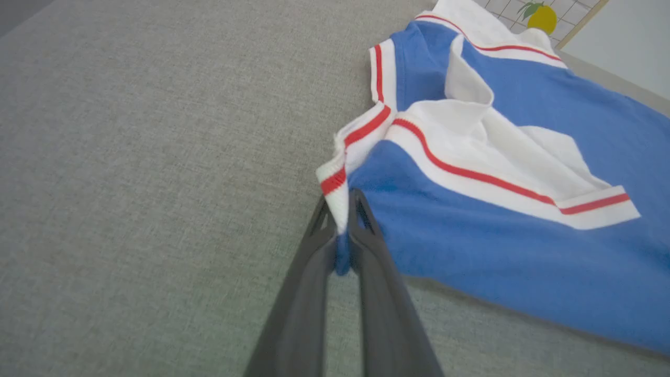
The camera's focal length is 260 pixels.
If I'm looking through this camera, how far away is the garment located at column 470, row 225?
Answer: Approximately 13.4 cm.
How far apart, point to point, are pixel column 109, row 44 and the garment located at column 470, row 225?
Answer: ~27.7 cm
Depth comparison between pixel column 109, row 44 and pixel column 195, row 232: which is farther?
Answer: Pixel column 109, row 44 is the more distant one.
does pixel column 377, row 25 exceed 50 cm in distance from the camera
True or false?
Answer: false
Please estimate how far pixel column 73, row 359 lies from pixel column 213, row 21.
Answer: Roughly 23.7 cm.
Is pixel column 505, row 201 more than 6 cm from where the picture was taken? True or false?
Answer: true
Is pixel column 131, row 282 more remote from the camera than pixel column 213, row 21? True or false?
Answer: false
